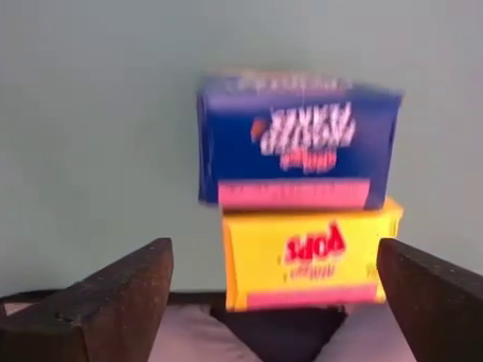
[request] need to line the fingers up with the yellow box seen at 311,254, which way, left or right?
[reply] right
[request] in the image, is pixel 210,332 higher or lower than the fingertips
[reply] lower
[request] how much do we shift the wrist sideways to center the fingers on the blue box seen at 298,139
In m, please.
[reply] right: 0.01m
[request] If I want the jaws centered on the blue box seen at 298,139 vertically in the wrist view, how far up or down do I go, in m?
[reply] up: 0.03m
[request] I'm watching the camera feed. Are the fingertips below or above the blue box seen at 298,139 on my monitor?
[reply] below
